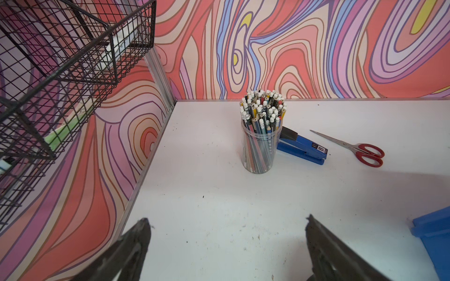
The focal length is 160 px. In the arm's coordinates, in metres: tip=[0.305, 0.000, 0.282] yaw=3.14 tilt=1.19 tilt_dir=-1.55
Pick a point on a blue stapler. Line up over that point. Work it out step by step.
Blue stapler: pixel (304, 148)
Going straight down, the gripper lands at: (234, 267)
Gap right in the image ≈ 0.188 m
Gap up in the image ≈ 0.222 m
Image right, in the arm's axes = (cos(yaw), sin(yaw)) = (cos(3.14), sin(3.14)) = (-1.000, 0.002)
Image up, in the arm's axes = (-sin(yaw), cos(yaw)) = (-0.002, -1.000)
Move = gap right · image right + gap up · image up = 0.188 · (-1.000, 0.002) + 0.222 · (-0.002, -1.000) = (-0.188, -0.222) m
Target = tip + move = (0.305, 0.000) + (-0.188, -0.222) = (0.117, -0.222) m
Distance to move = √((-0.188)² + (-0.222)²) = 0.291 m
Lined up before moving (within 0.02 m)? 0.291 ≥ 0.02, so no
